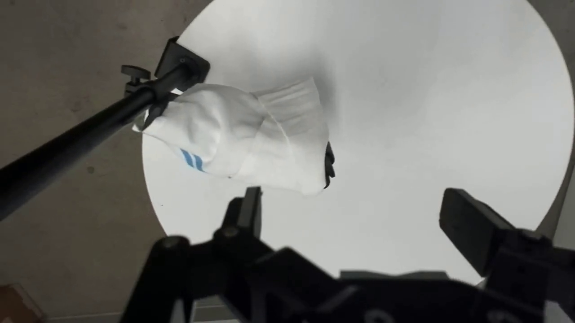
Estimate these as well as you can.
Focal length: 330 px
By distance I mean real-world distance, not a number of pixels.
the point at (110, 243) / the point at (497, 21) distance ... 2.000 m
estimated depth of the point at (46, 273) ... 1.976 m
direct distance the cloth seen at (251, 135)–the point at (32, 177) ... 0.226 m
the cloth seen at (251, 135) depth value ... 0.416 m
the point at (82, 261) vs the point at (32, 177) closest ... the point at (32, 177)
